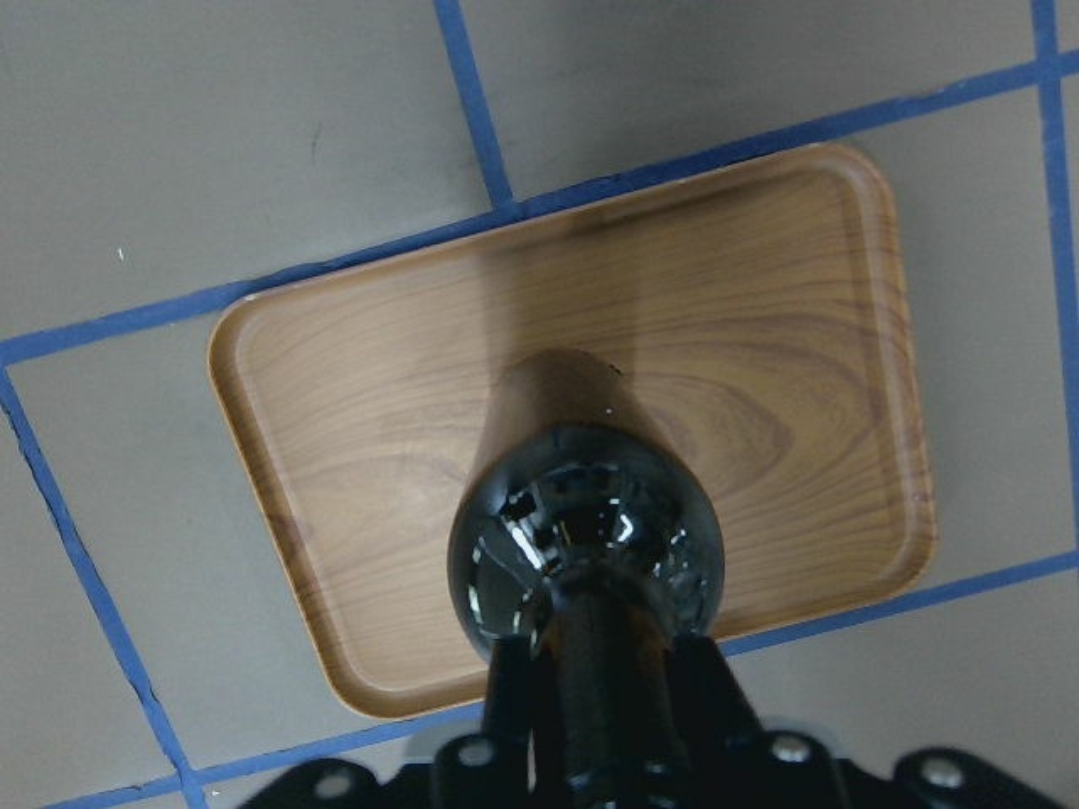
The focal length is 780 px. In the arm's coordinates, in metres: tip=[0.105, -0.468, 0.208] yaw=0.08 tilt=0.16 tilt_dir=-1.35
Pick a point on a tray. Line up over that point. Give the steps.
Tray: pixel (739, 290)
Spot straight below the gripper: (559, 409)
Error right in the image ≈ 0.083 m
Error up in the image ≈ 0.055 m
Image right, in the arm's axes = (cos(yaw), sin(yaw)) = (cos(0.08), sin(0.08)) = (0.997, 0.080)
Image up, in the arm's axes = (-sin(yaw), cos(yaw)) = (-0.080, 0.997)
Move = error right × image right + error up × image up = 0.083 × (0.997, 0.080) + 0.055 × (-0.080, 0.997) = (0.078, 0.061) m
New position = tip + move = (0.105, -0.468) + (0.078, 0.061) = (0.183, -0.407) m
Distance to move = √(0.078² + 0.061²) = 0.099 m
Lined up to begin with (within 0.02 m)? 0.099 ≥ 0.02, so no
